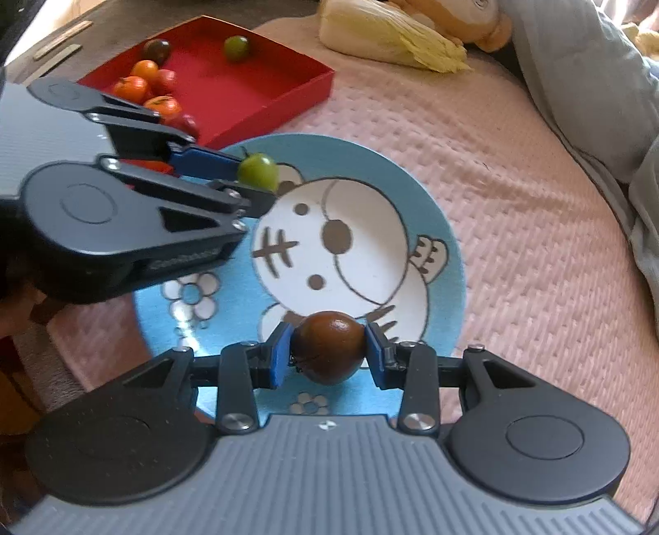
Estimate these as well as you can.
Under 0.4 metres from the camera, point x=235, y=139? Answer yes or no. Yes
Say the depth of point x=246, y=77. 0.277 metres
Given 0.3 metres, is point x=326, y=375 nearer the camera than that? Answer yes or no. Yes
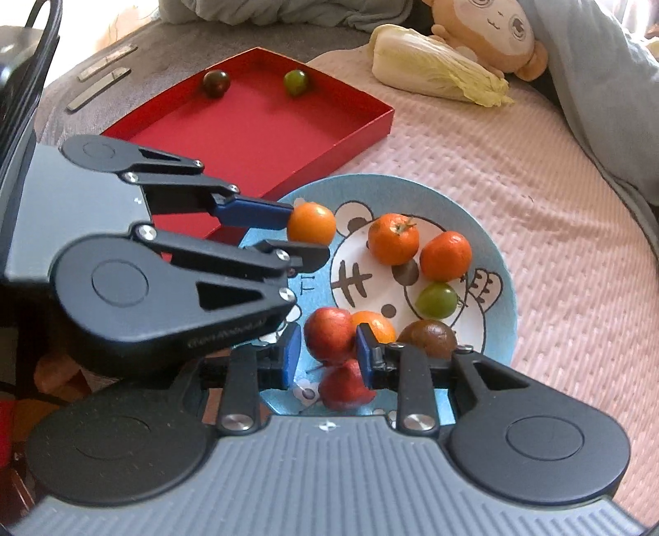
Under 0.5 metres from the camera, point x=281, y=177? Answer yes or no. Yes
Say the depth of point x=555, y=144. 0.313 metres
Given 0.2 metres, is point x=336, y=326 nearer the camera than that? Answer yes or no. Yes
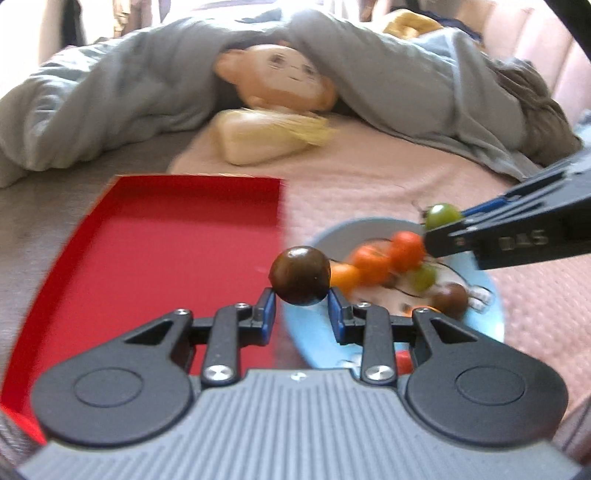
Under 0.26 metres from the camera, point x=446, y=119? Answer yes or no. No
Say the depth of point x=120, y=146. 0.462 metres
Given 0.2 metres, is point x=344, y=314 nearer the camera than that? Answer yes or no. Yes
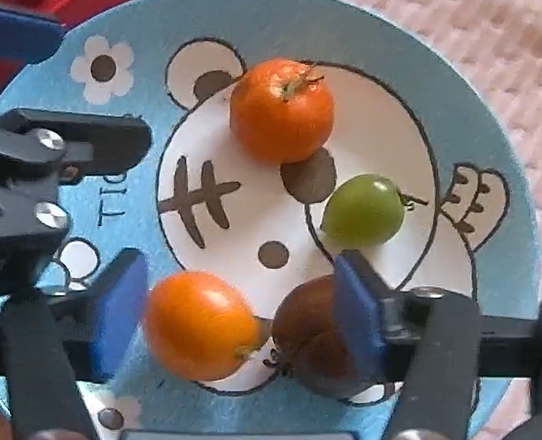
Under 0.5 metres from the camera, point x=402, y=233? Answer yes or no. Yes
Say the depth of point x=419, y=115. 0.238 metres
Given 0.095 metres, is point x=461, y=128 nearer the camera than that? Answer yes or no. No
